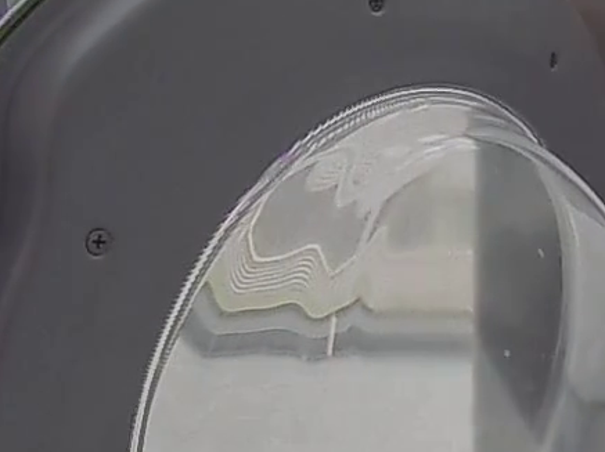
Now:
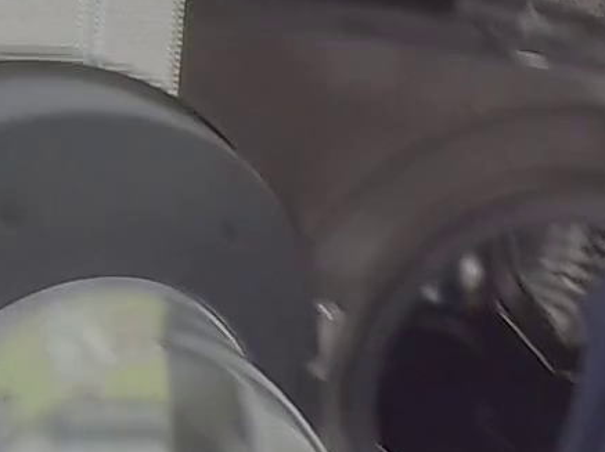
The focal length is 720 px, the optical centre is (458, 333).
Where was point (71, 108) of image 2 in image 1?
out of view
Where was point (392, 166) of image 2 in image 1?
out of view
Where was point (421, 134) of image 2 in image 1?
out of view
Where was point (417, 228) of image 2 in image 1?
out of view
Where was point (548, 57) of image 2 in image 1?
out of view
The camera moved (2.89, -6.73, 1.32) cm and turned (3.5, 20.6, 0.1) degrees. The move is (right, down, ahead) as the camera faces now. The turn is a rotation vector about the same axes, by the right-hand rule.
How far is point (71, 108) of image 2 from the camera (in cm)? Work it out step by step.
In image 1: out of view, so can't triangulate
Depth ~ 21.5 cm
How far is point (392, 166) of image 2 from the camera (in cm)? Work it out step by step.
In image 1: out of view, so can't triangulate
Depth ~ 46.8 cm
